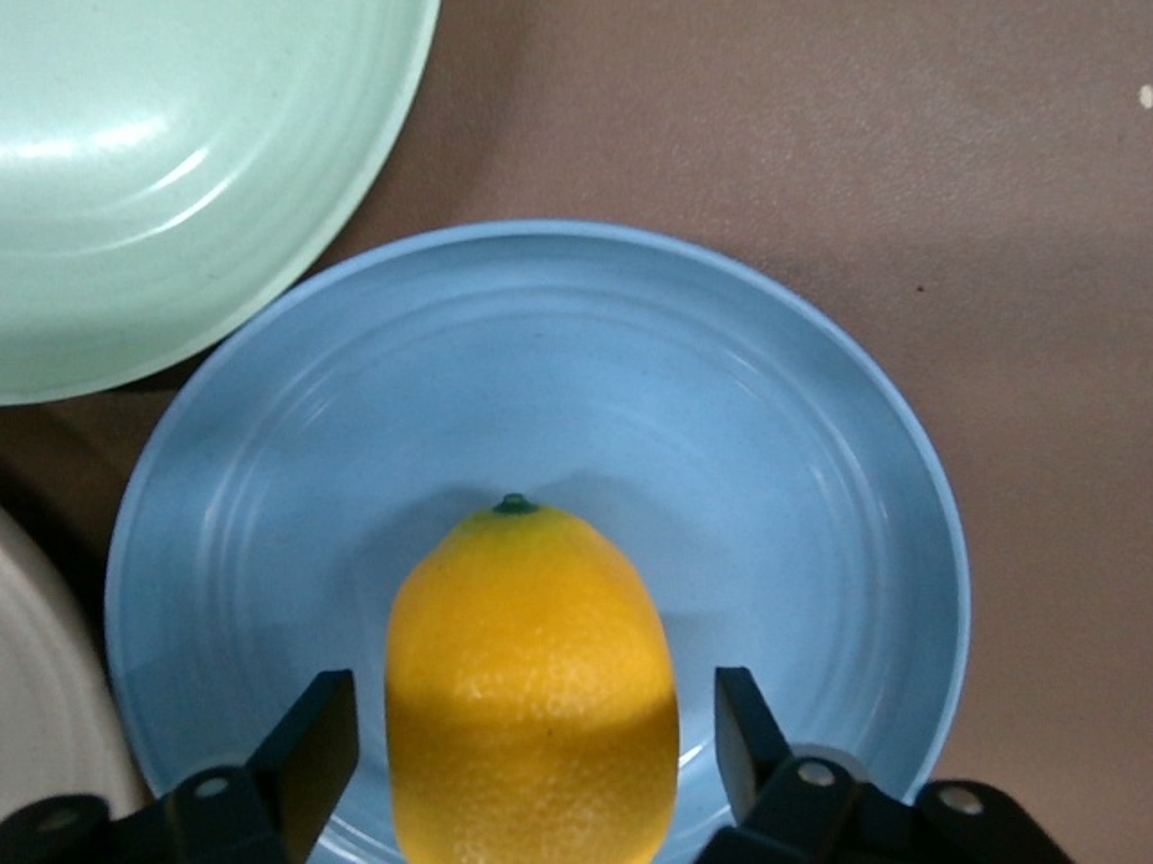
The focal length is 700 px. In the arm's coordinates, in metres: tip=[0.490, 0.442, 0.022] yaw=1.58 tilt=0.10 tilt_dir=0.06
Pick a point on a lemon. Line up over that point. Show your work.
Lemon: at (530, 688)
Where the gripper would land: (535, 688)
Gap right in the image: about 0.001 m
Gap up in the image: about 0.022 m
Image right, in the arm's axes = (cos(yaw), sin(yaw)) = (cos(1.58), sin(1.58)) = (-0.009, 1.000)
Image up, in the arm's axes = (-sin(yaw), cos(yaw)) = (-1.000, -0.009)
Move = gap right * image right + gap up * image up = 0.001 * (-0.009, 1.000) + 0.022 * (-1.000, -0.009) = (-0.022, 0.001) m
New position = tip + move = (0.490, 0.442) + (-0.022, 0.001) = (0.468, 0.443) m
Length of the move = sqrt((-0.022)^2 + 0.001^2) = 0.022 m
Lined up already (within 0.02 m)? 0.022 >= 0.02, so no
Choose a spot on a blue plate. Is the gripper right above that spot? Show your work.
Blue plate: at (615, 373)
Where the gripper would land: (535, 688)
Gap right in the image: about 0.020 m
Gap up in the image: about 0.072 m
Image right, in the arm's axes = (cos(yaw), sin(yaw)) = (cos(1.58), sin(1.58)) = (-0.009, 1.000)
Image up, in the arm's axes = (-sin(yaw), cos(yaw)) = (-1.000, -0.009)
Move = gap right * image right + gap up * image up = 0.020 * (-0.009, 1.000) + 0.072 * (-1.000, -0.009) = (-0.072, 0.019) m
New position = tip + move = (0.490, 0.442) + (-0.072, 0.019) = (0.418, 0.461) m
Length of the move = sqrt((-0.072)^2 + 0.019^2) = 0.074 m
Lined up (within 0.02 m)? 0.074 >= 0.02, so no
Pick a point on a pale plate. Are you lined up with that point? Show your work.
Pale plate: at (193, 144)
Where the gripper would land: (535, 688)
Gap right in the image: about -0.068 m
Gap up in the image: about 0.122 m
Image right, in the arm's axes = (cos(yaw), sin(yaw)) = (cos(1.58), sin(1.58)) = (-0.009, 1.000)
Image up, in the arm's axes = (-sin(yaw), cos(yaw)) = (-1.000, -0.009)
Move = gap right * image right + gap up * image up = -0.068 * (-0.009, 1.000) + 0.122 * (-1.000, -0.009) = (-0.121, -0.069) m
New position = tip + move = (0.490, 0.442) + (-0.121, -0.069) = (0.369, 0.373) m
Length of the move = sqrt((-0.121)^2 + (-0.069)^2) = 0.139 m
Lined up (within 0.02 m)? 0.139 >= 0.02, so no
